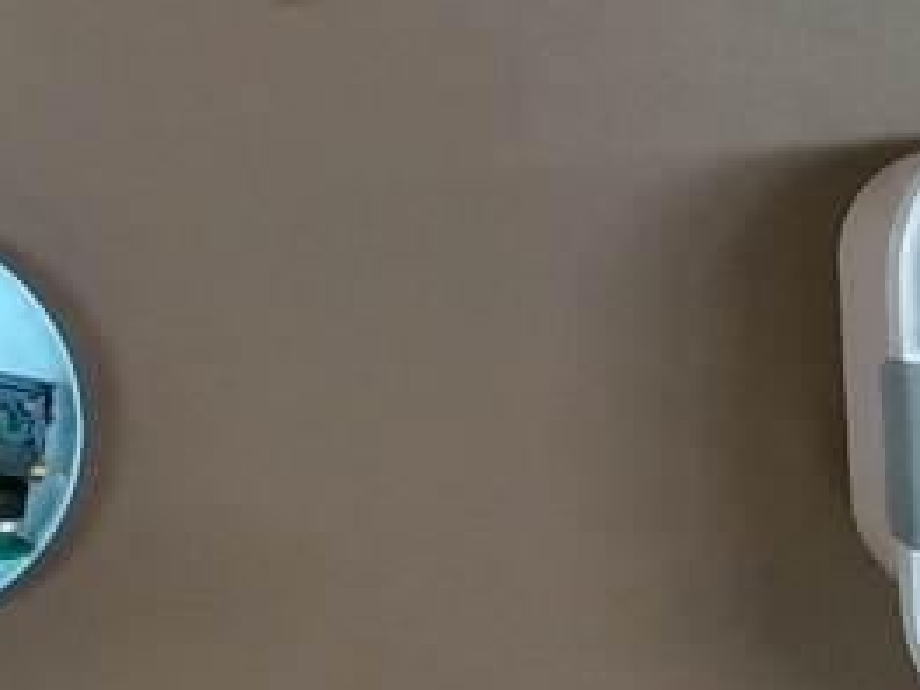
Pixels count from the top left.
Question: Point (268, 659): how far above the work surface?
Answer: 0 millimetres

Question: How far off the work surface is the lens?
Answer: 603 millimetres

